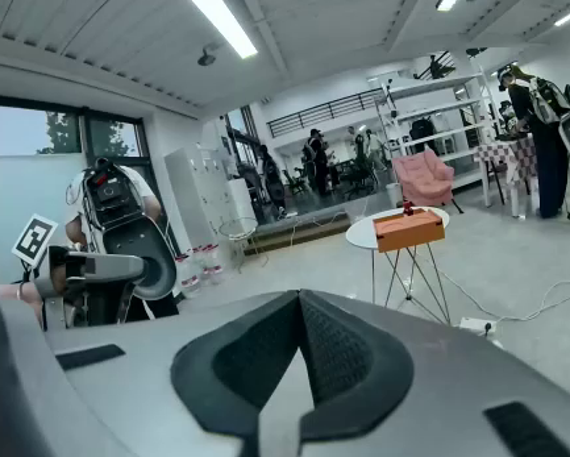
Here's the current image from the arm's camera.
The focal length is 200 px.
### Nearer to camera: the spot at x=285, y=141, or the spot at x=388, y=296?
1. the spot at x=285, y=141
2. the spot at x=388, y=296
2. the spot at x=388, y=296

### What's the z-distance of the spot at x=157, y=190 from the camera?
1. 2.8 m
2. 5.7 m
1. 2.8 m

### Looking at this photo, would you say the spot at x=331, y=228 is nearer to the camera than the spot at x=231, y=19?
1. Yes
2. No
2. No

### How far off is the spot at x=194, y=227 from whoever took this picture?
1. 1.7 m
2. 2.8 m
2. 2.8 m

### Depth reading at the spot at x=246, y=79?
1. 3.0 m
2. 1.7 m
1. 3.0 m

